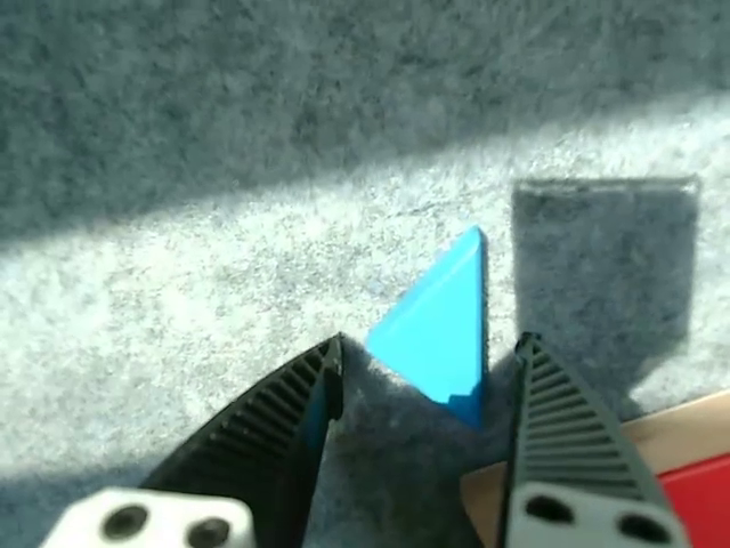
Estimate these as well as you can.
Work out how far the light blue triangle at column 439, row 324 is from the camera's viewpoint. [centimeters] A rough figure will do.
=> 11
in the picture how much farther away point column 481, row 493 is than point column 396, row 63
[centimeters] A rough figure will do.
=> 3
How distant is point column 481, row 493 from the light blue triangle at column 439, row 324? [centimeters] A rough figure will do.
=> 5
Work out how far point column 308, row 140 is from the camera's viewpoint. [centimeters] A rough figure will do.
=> 10
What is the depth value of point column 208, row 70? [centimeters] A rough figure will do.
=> 10
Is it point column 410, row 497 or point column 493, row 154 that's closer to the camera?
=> point column 493, row 154
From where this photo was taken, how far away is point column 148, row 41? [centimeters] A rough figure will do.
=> 10
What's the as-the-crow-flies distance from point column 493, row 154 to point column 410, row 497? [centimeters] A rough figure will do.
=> 9
